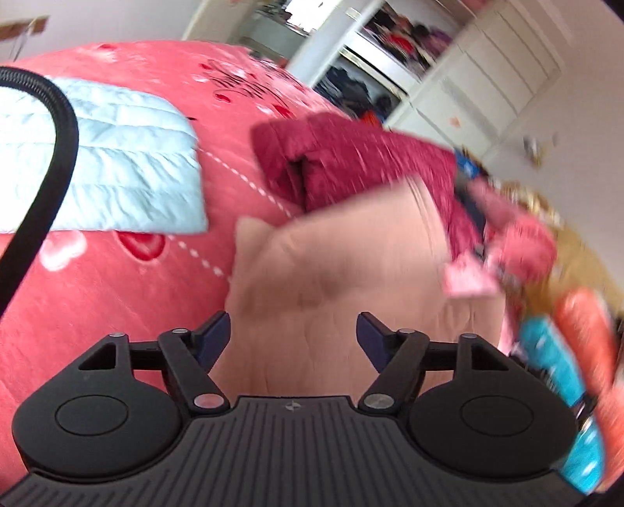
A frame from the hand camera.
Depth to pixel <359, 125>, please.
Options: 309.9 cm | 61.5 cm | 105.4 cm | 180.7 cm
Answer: 61.5 cm
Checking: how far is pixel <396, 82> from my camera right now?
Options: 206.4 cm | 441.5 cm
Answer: 206.4 cm
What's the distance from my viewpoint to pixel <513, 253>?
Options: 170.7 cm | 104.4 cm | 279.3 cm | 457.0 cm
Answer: 104.4 cm
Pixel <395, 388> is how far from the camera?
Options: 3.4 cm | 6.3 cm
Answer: 6.3 cm
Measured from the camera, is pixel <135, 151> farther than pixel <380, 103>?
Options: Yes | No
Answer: No
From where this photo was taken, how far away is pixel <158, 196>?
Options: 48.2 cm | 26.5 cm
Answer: 26.5 cm
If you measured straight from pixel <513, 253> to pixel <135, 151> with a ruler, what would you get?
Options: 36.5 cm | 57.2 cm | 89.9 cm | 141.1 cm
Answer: 141.1 cm
